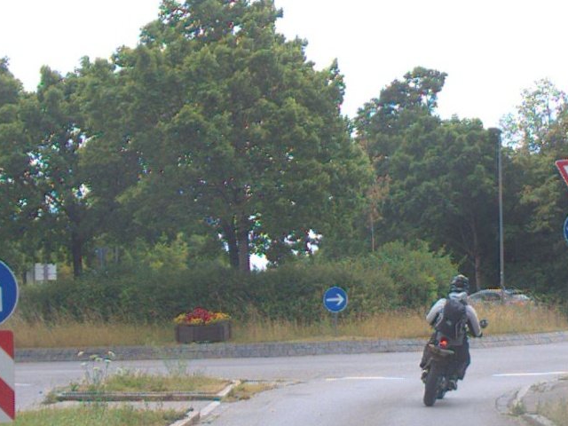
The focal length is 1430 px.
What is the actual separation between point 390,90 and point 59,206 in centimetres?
3888

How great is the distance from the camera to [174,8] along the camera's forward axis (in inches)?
1578

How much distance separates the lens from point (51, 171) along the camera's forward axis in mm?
40967

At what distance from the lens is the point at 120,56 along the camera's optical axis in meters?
38.3

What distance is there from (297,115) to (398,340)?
5.98 m

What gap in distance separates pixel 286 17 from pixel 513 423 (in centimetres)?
2447

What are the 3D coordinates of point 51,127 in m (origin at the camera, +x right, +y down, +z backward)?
(-6.60, -2.30, -41.40)

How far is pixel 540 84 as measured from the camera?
66347 mm

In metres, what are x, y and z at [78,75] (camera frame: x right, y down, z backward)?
(-6.18, -3.94, -44.17)

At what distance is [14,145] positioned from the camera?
4120 centimetres

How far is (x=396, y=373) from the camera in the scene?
27.8 m

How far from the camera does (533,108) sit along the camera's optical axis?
66.5 m

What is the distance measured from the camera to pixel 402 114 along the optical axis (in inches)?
3100

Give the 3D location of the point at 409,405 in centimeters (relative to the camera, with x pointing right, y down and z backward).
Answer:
(176, 257, -2000)

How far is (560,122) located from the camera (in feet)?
214

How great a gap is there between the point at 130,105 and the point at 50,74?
7061 mm

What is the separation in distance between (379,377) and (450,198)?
37.9 meters
